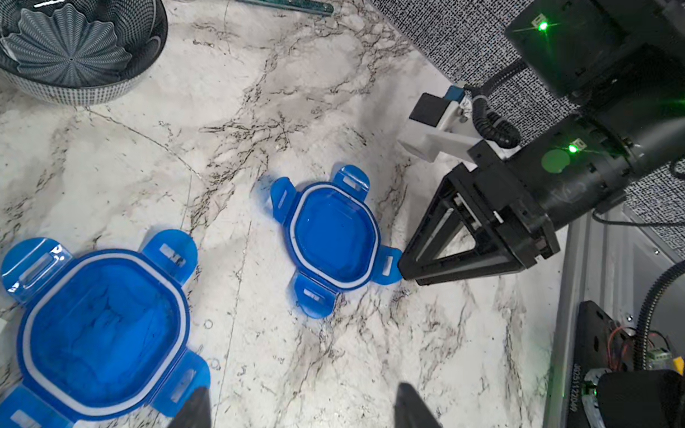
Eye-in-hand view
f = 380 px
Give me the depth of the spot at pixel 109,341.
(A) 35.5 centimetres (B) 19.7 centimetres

(B) 19.7 centimetres

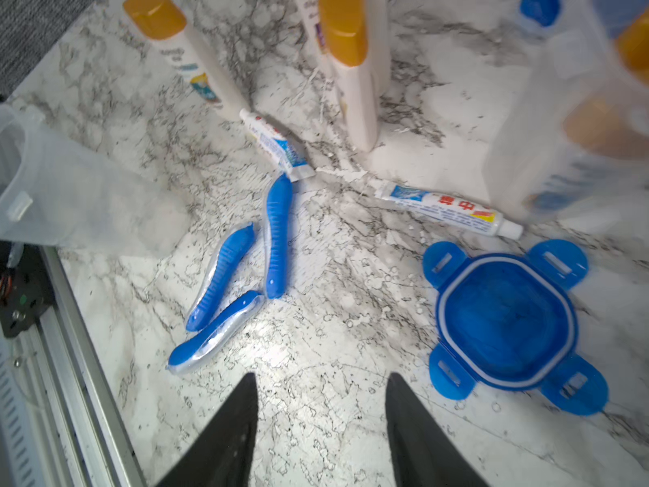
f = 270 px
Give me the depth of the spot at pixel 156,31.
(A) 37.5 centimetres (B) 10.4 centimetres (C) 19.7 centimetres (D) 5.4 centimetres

(C) 19.7 centimetres

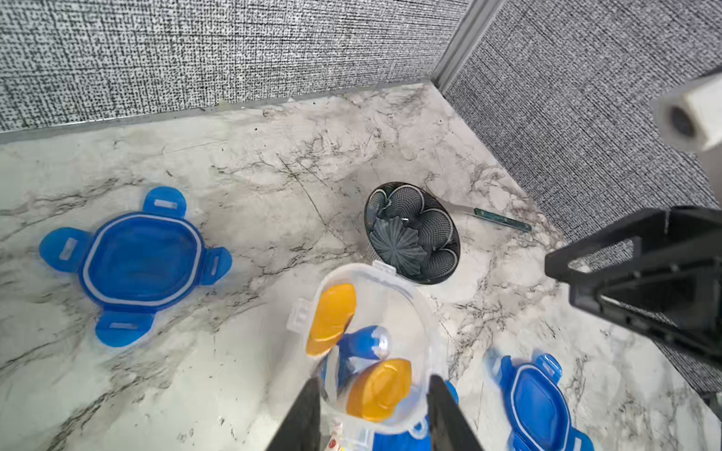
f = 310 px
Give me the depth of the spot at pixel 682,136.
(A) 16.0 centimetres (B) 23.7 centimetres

(A) 16.0 centimetres

